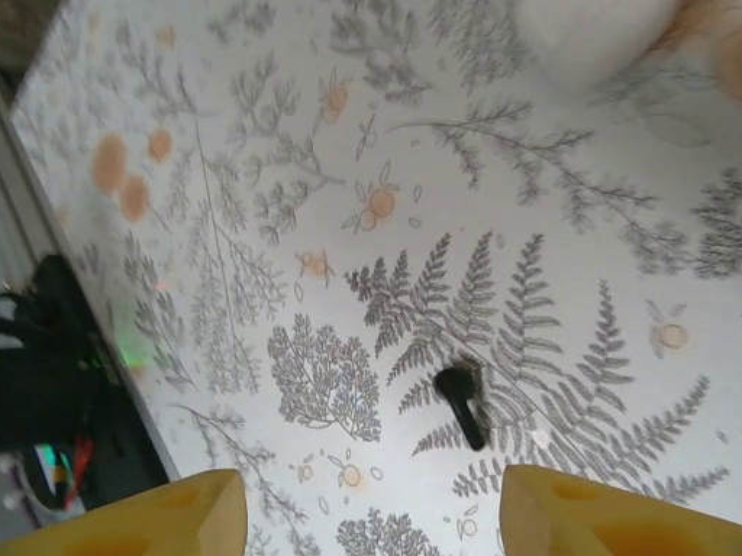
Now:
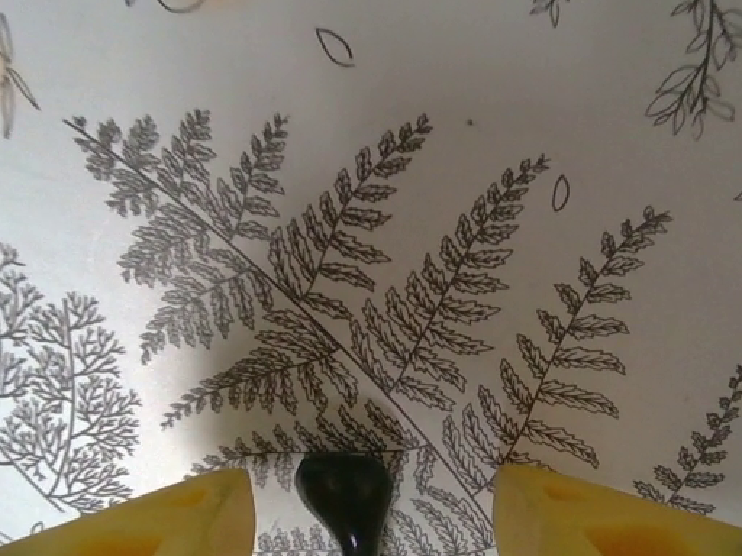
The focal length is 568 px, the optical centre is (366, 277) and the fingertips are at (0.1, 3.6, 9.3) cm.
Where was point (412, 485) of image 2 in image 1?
[488, 386]
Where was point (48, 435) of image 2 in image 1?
[348, 402]
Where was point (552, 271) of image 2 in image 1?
[508, 271]
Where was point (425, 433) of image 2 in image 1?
[485, 358]
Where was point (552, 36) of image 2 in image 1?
[477, 193]
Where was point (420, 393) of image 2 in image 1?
[477, 339]
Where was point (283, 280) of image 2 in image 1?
[416, 307]
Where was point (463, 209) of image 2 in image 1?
[469, 259]
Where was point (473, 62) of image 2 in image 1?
[456, 210]
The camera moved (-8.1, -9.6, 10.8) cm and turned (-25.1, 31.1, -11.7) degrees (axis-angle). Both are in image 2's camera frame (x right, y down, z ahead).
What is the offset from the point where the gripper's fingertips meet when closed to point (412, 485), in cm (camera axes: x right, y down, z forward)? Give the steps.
Match in image 1: (488, 386)
Lens distortion: small
Without the rotation = (488, 386) rotated by (25.1, -31.1, 11.7) degrees = (168, 117)
Parallax in y = 117 − 485 = -368 px
Pixels from centre = 117 − 277 = -160 px
Depth = (focal length × move down − pixels from centre × move ahead) ÷ parallax = (568 × (-9.6) − (-160) × 10.8) ÷ (-368) = (-5452.8 − (-1728)) ÷ (-368) = -3724.8 ÷ (-368) = 10.1 cm
Right of the camera = (x − centre x) × depth ÷ focal length = (412 − 366) × 10.1 ÷ 568 = 0.8 cm
Down from the camera = (y − centre y) × depth ÷ focal length = (485 − 277) × 10.1 ÷ 568 = 3.7 cm
Offset = (right, down, depth) − fingertips = (0.8, 3.7, 10.1) − (0.1, 3.6, 9.3) = (0.7, 0.1, 0.8) cm
Would closing now pinch that exact spot? maybe
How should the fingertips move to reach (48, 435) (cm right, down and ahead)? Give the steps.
Match in image 1: (348, 402)
Lens distortion: small
Without the rotation = (348, 402) rotated by (25.1, -31.1, 11.7) degrees = (-9, 98)
Parallax in y = 98 − 435 = -337 px
Pixels from centre = 98 − 277 = -179 px
Depth = (focal length × move down − pixels from centre × move ahead) ÷ parallax = (568 × (-9.6) − (-179) × 10.8) ÷ (-337) = (-5452.8 − (-1933.2)) ÷ (-337) = -3519.6 ÷ (-337) = 10.4 cm
Right of the camera = (x − centre x) × depth ÷ focal length = (48 − 366) × 10.4 ÷ 568 = -5.8 cm
Down from the camera = (y − centre y) × depth ÷ focal length = (435 − 277) × 10.4 ÷ 568 = 2.9 cm
Offset = (right, down, depth) − fingertips = (-5.8, 2.9, 10.4) − (0.1, 3.6, 9.3) = (-5.9, -0.7, 1.1) cm
Would closing now pinch that exact spot? no
